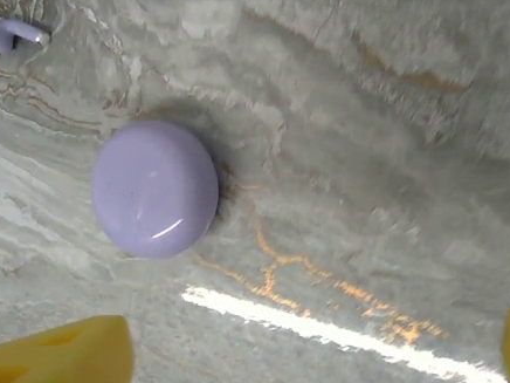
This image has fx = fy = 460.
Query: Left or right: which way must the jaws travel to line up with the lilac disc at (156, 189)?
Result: Left
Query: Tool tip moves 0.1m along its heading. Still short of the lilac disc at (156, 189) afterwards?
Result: No
